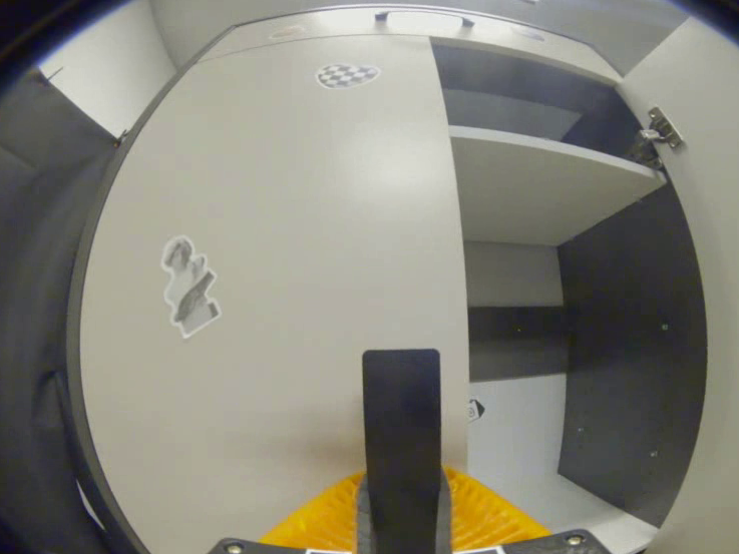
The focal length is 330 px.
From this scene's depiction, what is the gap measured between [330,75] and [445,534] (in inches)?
12.80

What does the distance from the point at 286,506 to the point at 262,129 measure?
0.891ft

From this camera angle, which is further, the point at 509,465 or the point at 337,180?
the point at 509,465

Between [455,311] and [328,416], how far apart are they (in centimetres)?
8.9

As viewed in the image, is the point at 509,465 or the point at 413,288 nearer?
the point at 413,288

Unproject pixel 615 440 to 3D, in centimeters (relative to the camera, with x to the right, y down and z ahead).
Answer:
(30.4, 22.3, 26.0)

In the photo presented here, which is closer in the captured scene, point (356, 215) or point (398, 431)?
point (398, 431)

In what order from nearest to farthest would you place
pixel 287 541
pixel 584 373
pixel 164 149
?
pixel 287 541, pixel 164 149, pixel 584 373

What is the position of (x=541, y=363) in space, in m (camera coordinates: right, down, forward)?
(0.259, 0.143, 0.415)

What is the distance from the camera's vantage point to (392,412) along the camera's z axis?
0.10 metres

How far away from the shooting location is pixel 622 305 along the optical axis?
293 mm

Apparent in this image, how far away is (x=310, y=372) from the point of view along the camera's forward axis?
15.1 cm

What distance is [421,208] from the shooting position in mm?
176

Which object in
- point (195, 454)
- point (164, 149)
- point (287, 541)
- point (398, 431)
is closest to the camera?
point (287, 541)

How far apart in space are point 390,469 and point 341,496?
0.085 ft

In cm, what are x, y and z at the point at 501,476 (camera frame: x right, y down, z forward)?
(20.1, 34.7, 37.3)

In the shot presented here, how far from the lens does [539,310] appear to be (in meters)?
0.43

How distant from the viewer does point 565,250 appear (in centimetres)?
42.4

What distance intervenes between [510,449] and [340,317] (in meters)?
0.42

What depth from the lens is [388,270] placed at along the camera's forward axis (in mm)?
165

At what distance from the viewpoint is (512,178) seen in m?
0.28

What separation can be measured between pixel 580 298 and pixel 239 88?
495mm

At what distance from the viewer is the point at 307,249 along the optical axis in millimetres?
170
